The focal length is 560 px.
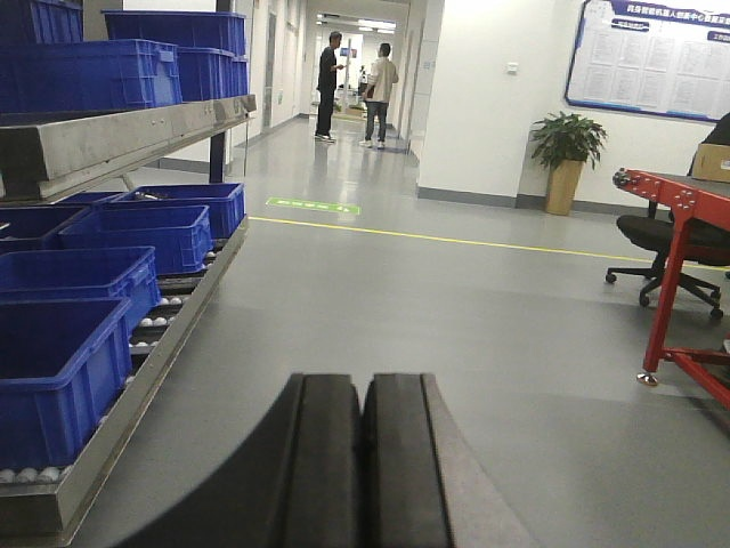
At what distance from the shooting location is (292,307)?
2.49 m

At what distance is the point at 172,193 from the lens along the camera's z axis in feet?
7.82

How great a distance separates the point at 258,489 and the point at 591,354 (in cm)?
253.8

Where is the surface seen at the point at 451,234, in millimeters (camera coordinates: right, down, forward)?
(684, -122, 4003)

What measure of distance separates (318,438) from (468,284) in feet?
9.91

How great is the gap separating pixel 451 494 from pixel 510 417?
6.298 feet

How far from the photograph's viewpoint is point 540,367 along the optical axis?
221.6 cm

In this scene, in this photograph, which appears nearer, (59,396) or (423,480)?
(423,480)

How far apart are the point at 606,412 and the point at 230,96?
1.73 meters

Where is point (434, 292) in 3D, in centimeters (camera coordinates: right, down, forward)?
(40.1, 21.1, 285.8)

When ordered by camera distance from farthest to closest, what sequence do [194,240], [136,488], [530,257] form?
[530,257], [194,240], [136,488]

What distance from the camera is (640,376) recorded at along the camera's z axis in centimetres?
219.1

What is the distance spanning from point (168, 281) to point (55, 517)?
0.95 metres

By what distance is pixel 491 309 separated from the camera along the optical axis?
8.969ft

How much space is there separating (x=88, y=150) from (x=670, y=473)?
1.75m

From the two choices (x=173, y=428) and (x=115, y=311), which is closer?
(x=115, y=311)

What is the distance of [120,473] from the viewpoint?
1416 millimetres

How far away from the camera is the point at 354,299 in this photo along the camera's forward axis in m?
2.66

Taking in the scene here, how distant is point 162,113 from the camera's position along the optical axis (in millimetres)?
1180

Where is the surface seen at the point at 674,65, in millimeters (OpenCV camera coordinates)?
(2880, -1685, 5084)

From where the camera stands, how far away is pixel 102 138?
882mm

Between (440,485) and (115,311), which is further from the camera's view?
(115,311)

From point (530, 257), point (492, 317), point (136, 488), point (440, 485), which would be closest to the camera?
point (440, 485)
